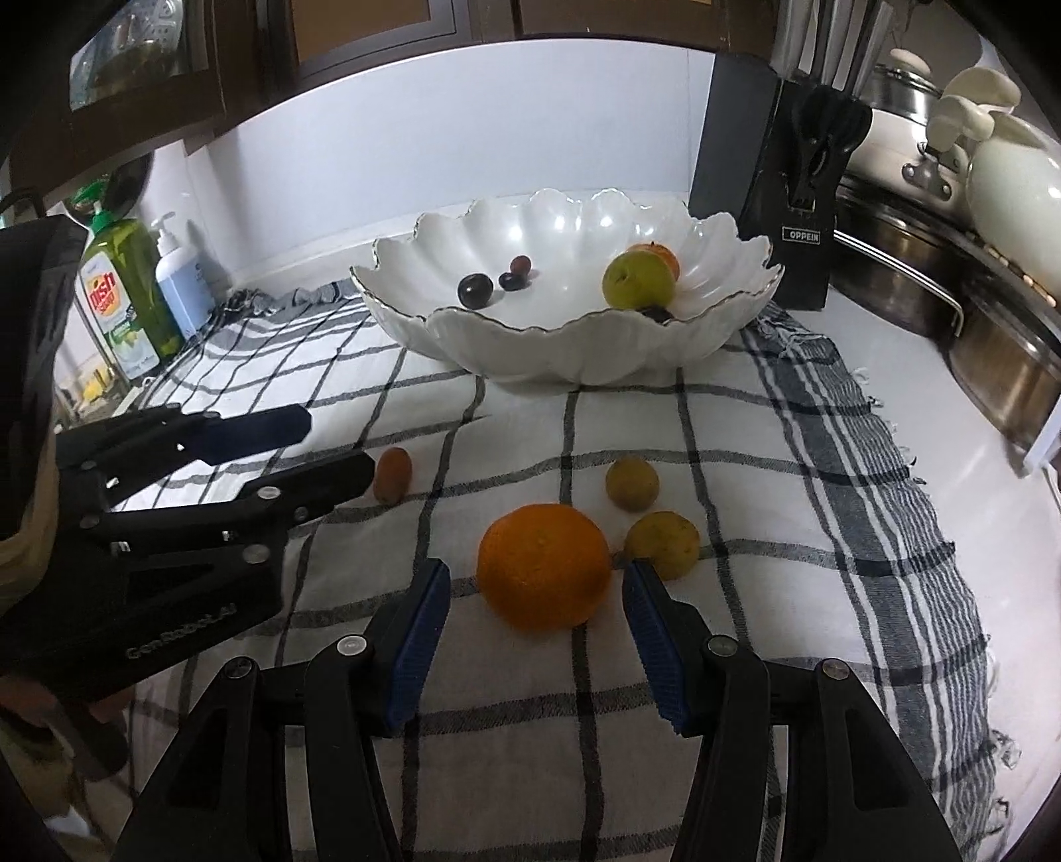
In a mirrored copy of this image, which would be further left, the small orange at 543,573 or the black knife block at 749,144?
The black knife block

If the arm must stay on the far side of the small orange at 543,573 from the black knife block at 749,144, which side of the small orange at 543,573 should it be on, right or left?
Left

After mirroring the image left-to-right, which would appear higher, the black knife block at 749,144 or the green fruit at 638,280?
The black knife block

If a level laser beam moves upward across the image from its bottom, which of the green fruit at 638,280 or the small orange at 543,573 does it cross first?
The small orange

